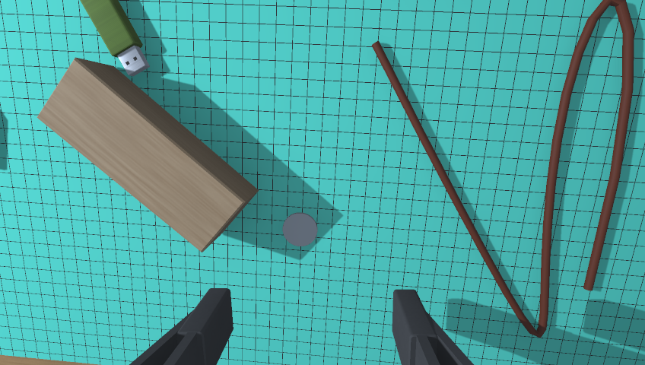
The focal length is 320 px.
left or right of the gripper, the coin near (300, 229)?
Left.
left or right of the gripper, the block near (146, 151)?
Left.
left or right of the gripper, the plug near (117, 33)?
Left.
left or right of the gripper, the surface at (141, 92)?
Left.
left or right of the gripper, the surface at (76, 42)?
Left.
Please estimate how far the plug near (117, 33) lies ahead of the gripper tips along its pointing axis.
5.6 centimetres.
